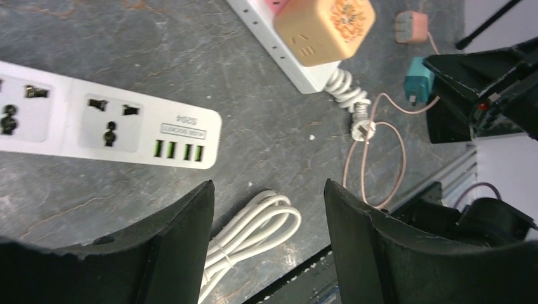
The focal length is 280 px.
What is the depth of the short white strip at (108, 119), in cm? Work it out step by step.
Real size ≈ 4.8 cm
Edge pixels: (105, 160), (111, 87)
Apparent size = √((111 − 105)² + (160 − 87)²) = 73 px
Depth = focal length × real size ÷ apparent size = 280 × 4.8 ÷ 73 = 18.4 cm
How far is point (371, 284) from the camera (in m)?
0.080
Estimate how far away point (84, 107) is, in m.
0.170
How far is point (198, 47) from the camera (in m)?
0.239
